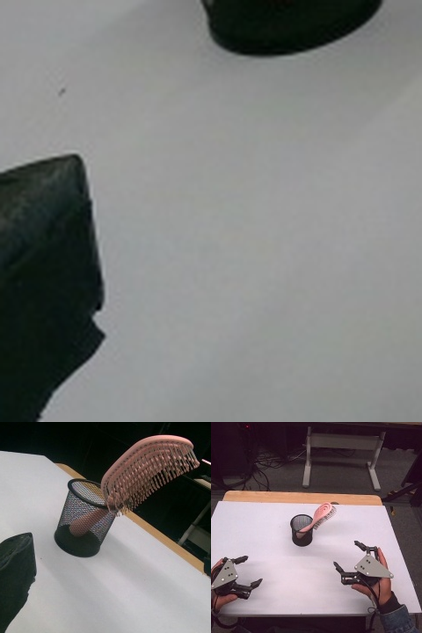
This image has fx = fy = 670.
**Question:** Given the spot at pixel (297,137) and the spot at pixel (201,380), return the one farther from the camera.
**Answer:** spot at pixel (297,137)

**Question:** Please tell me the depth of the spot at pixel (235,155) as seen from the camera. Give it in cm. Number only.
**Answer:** 24.7

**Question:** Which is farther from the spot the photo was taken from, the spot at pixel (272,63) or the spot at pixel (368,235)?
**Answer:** spot at pixel (272,63)

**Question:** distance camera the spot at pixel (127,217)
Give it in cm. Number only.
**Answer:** 24.2

